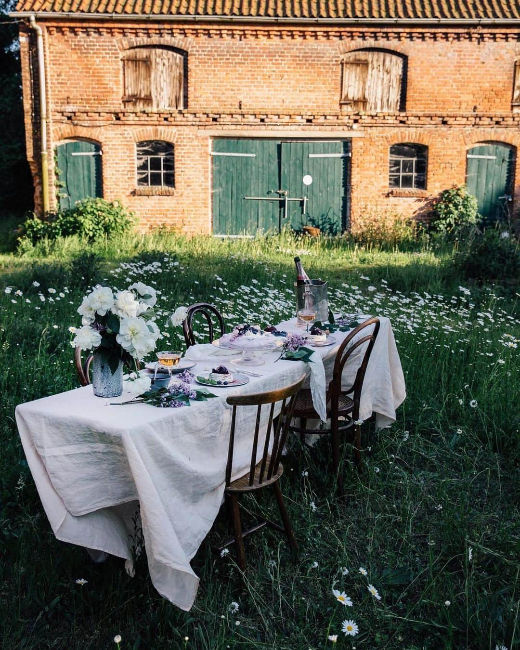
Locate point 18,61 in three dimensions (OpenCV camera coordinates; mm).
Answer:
(-8225, -8963, 21797)

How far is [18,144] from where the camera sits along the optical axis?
20016 millimetres

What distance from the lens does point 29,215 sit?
53.7 ft

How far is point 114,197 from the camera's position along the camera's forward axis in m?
14.8

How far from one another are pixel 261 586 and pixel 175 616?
0.53m

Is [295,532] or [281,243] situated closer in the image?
[295,532]

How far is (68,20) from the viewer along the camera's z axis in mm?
13969

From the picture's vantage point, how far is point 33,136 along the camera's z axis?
14633 millimetres

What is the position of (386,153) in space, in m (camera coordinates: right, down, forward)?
(2.98, -4.03, 15.08)

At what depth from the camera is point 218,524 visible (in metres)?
3.83

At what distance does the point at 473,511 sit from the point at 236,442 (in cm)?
163

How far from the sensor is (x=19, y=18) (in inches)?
547

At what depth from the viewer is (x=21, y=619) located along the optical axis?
297cm

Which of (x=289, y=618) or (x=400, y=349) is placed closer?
(x=289, y=618)

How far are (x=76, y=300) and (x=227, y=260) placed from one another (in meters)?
3.22

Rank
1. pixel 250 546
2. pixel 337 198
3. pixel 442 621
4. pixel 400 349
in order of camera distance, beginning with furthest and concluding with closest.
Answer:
1. pixel 337 198
2. pixel 400 349
3. pixel 250 546
4. pixel 442 621

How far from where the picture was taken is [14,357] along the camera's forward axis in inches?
224

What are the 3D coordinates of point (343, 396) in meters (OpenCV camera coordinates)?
(0.62, 0.53, 4.75)

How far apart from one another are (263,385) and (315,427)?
1.32m

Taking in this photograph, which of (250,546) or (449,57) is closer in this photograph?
(250,546)

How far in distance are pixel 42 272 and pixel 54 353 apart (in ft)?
10.7

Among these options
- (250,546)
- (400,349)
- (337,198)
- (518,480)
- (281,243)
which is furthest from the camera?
(337,198)

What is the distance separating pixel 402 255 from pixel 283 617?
10.2 m
